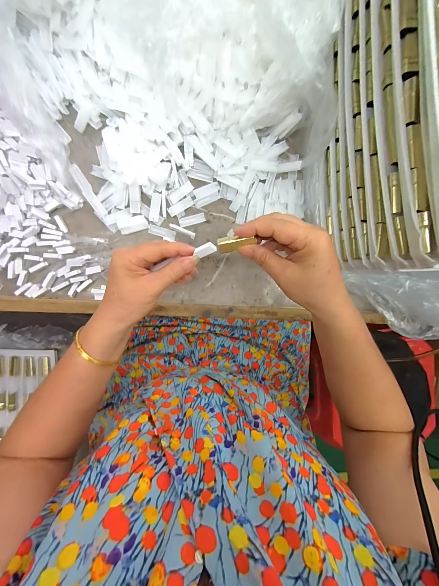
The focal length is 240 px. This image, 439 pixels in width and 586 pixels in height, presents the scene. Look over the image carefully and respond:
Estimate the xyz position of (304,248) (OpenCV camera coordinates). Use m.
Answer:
(0.077, -0.040, 0.218)

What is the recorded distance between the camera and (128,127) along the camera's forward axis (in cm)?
34.4

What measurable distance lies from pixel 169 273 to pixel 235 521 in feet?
0.676

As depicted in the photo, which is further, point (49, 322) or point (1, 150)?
point (49, 322)

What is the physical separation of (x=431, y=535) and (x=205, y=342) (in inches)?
12.45

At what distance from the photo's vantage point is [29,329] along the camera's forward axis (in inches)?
21.36

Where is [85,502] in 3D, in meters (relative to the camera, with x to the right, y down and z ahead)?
(-0.101, 0.158, 0.182)

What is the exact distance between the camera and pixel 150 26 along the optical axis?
0.284 meters

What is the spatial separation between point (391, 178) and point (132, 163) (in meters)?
0.322

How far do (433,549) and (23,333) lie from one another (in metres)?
0.706

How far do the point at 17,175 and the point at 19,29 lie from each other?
0.671ft

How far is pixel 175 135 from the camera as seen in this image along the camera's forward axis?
1.187ft

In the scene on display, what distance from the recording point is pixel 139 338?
17.53 inches

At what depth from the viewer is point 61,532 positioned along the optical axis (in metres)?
0.166

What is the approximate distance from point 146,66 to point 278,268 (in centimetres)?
33.7

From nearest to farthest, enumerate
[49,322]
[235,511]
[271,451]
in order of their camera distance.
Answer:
1. [235,511]
2. [271,451]
3. [49,322]

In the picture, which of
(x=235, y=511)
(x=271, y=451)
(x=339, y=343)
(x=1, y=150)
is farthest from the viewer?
(x=1, y=150)

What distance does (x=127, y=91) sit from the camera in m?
0.344

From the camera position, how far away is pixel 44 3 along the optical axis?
0.321 metres

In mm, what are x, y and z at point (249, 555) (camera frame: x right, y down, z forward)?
(19, 163, 150)

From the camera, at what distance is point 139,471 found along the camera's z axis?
0.194 m

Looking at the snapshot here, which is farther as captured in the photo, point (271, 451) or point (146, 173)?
point (146, 173)
